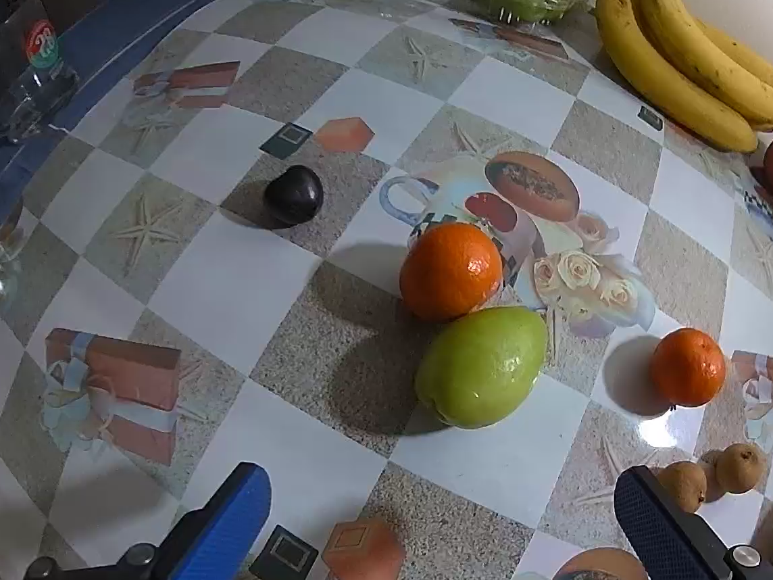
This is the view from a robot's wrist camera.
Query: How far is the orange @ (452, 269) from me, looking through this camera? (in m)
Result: About 0.144 m from the camera.
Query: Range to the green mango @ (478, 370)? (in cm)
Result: Approximately 13.6 cm.
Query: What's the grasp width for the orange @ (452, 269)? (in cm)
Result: Somewhere near 4.0 cm.
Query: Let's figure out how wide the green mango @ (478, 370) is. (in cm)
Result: That'd be about 3.6 cm.
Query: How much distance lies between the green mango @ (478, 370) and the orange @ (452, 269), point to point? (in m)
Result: About 0.037 m apart.
